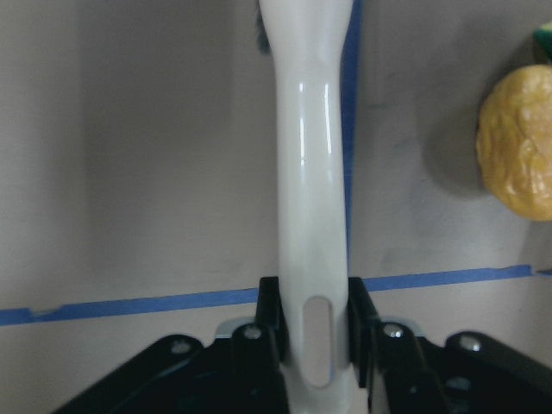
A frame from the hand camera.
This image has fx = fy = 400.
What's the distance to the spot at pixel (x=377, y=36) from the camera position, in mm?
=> Its depth is about 245 millimeters.
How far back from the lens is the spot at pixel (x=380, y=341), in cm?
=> Estimated at 10.7 centimeters.
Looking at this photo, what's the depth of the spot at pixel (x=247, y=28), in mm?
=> 229 millimeters.
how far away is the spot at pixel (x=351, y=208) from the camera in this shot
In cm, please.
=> It's about 26.4 centimeters away.
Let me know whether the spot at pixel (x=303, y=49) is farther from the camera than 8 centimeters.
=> yes
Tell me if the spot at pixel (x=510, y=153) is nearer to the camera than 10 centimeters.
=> no
